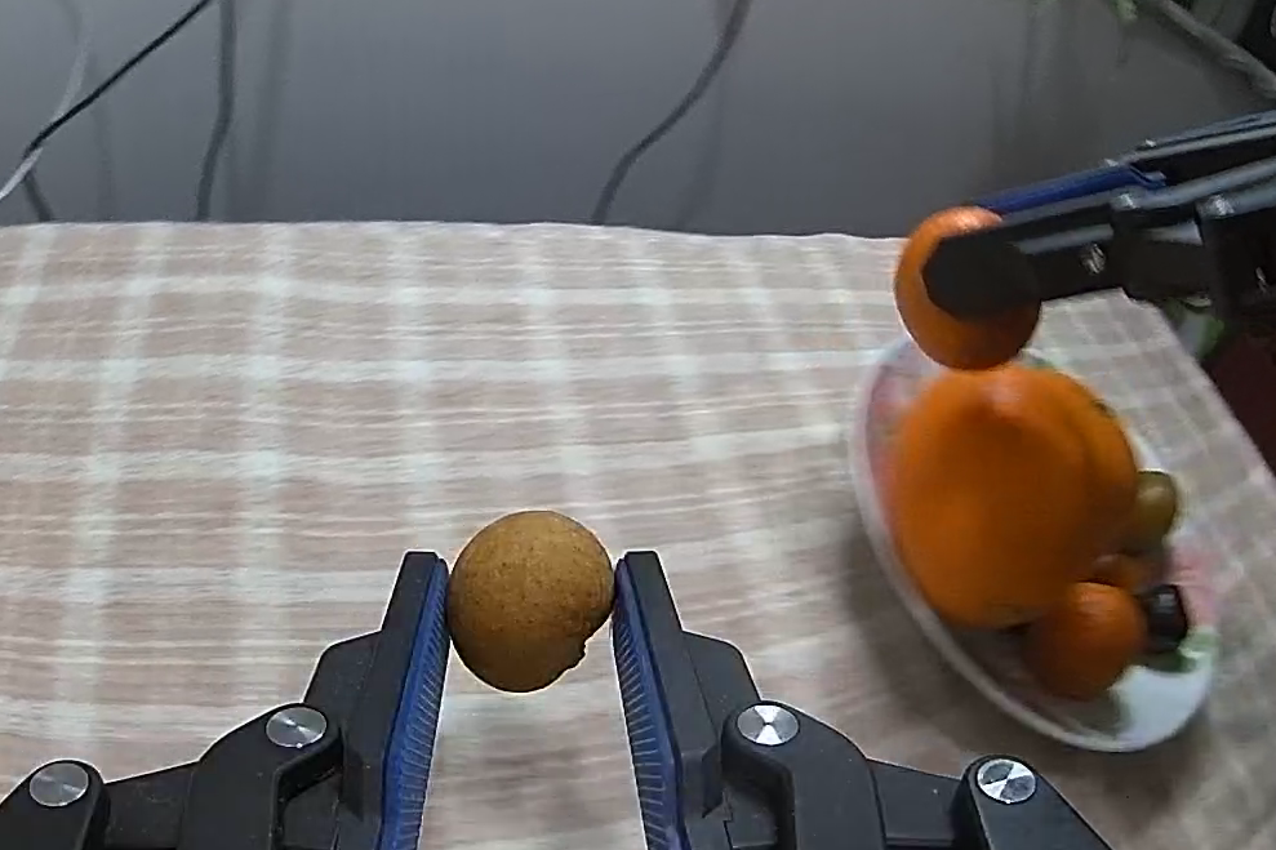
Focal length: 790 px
**Question:** Estimate the camera's range to the fruit plate.
a. 0.186 metres b. 0.525 metres c. 0.263 metres d. 0.371 metres
**Answer:** a.

**Question:** Is the small round brown fruit at (529,595) more than 0.05 metres wide, edge to edge?
a. Yes b. No
**Answer:** b.

